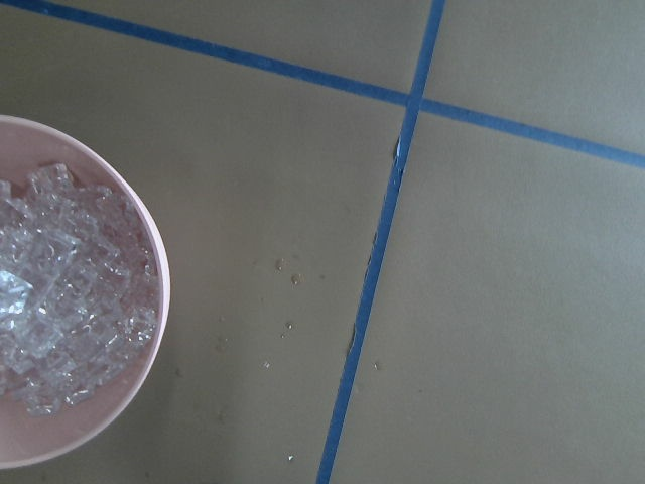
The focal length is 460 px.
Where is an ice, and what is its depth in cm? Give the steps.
Location: (79, 281)
Edge pixels: (79, 188), (79, 403)
Apparent size = 403 - 188 = 215 px
True size ≈ 14.7 cm
Distance from the camera = focal length × true size / apparent size = 460 × 14.7 / 215 = 31.5 cm
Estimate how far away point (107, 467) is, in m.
0.367
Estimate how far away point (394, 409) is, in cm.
37.8
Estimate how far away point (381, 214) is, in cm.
37.1
